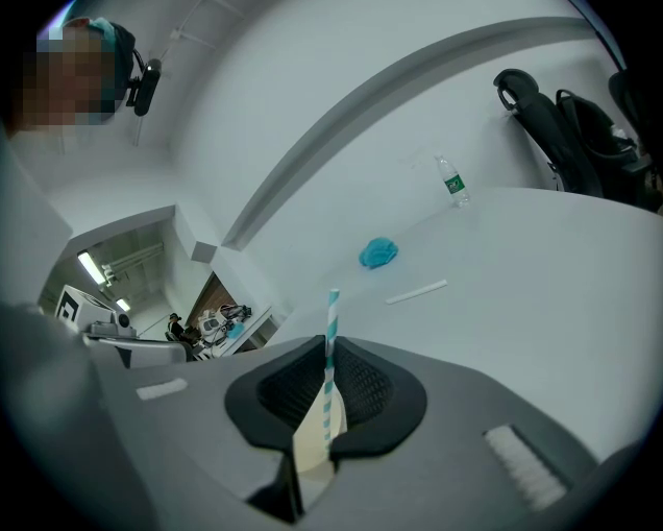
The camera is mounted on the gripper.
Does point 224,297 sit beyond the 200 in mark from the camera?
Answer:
no
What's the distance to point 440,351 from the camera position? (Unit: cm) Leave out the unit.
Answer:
15.2
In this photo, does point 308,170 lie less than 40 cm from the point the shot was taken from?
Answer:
no
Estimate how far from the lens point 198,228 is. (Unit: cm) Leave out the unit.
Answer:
117.0
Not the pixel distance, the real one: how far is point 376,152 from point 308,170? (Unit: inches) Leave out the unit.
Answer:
17.1
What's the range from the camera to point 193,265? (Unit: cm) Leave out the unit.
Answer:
181.8
